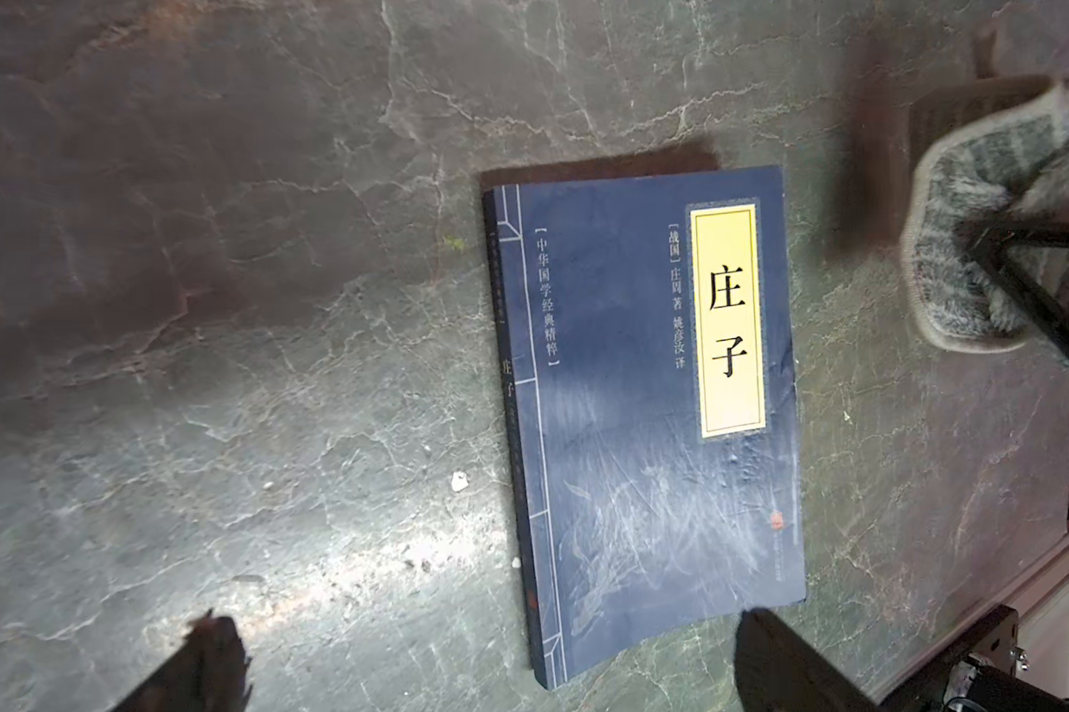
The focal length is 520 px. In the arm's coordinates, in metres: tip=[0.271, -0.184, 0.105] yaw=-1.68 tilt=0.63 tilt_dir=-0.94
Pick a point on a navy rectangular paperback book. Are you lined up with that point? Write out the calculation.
Navy rectangular paperback book: at (637, 270)
Going straight down, the gripper lands at: (361, 487)
Gap right in the image ≈ 0.109 m
Gap up in the image ≈ 0.071 m
Image right, in the arm's axes = (cos(yaw), sin(yaw)) = (cos(-1.68), sin(-1.68)) = (-0.109, -0.994)
Image up, in the arm's axes = (-sin(yaw), cos(yaw)) = (0.994, -0.109)
Move = gap right * image right + gap up * image up = 0.109 * (-0.109, -0.994) + 0.071 * (0.994, -0.109) = (0.059, -0.116) m
Goal = tip + move = (0.271, -0.184) + (0.059, -0.116) = (0.330, -0.300) m
Distance to move = sqrt(0.059^2 + (-0.116)^2) = 0.130 m
Lined up (within 0.02 m)? 0.130 >= 0.02, so no
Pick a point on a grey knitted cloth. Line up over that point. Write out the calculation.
Grey knitted cloth: at (1021, 146)
Going straight down, the gripper lands at: (361, 487)
Gap right in the image ≈ 0.264 m
Gap up in the image ≈ 0.122 m
Image right, in the arm's axes = (cos(yaw), sin(yaw)) = (cos(-1.68), sin(-1.68)) = (-0.109, -0.994)
Image up, in the arm's axes = (-sin(yaw), cos(yaw)) = (0.994, -0.109)
Move = gap right * image right + gap up * image up = 0.264 * (-0.109, -0.994) + 0.122 * (0.994, -0.109) = (0.092, -0.276) m
Goal = tip + move = (0.271, -0.184) + (0.092, -0.276) = (0.363, -0.460) m
Distance to move = sqrt(0.092^2 + (-0.276)^2) = 0.291 m
Already lined up (within 0.02 m)? 0.291 >= 0.02, so no
